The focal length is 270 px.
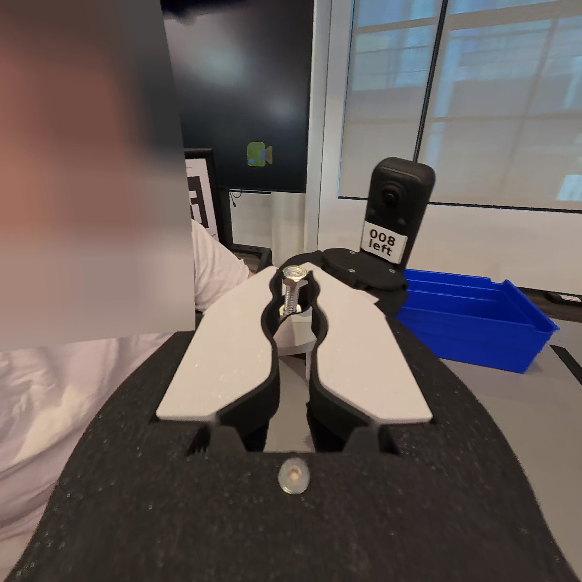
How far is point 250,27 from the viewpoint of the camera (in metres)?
1.382

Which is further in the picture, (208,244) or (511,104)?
(511,104)

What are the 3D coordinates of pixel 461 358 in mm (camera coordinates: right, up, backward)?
(315, -126, -478)

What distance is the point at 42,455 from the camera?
267 mm

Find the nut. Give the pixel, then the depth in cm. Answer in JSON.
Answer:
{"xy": [289, 310], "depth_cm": 15.6}

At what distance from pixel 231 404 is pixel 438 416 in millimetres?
50

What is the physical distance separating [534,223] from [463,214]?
1.876 feet

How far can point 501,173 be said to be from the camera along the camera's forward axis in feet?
7.555

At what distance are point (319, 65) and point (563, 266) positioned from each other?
2.796m

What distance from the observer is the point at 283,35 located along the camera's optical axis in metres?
1.357

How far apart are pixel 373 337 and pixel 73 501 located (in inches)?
3.10

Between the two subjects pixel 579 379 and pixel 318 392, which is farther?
pixel 579 379

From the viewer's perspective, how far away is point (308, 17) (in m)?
1.300

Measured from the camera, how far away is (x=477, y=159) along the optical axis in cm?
232.9

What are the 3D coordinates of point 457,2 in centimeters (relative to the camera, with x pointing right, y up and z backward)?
(129.0, 221.8, -202.2)

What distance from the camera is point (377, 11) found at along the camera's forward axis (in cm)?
221.3

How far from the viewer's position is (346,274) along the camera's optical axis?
8.30 inches

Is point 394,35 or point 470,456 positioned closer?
point 470,456
